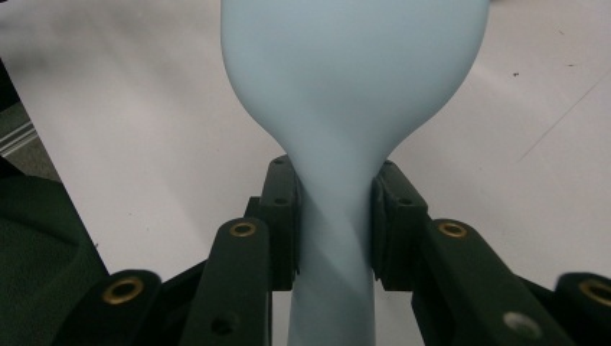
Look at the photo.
From the camera's viewpoint, the farther of the spot at [245, 43] and the spot at [164, 46] is the spot at [164, 46].
A straight line from the spot at [585, 163] to the spot at [211, 229] would be 208 mm long.
The spot at [164, 46] and the spot at [104, 87] are 54 mm apart.
Between the spot at [261, 137] and the spot at [104, 87], the greater distance from the camera belongs to the spot at [104, 87].
From the viewpoint of this photo, the spot at [211, 229] is 175 mm away.
The spot at [287, 61] sits 69 mm from the camera.
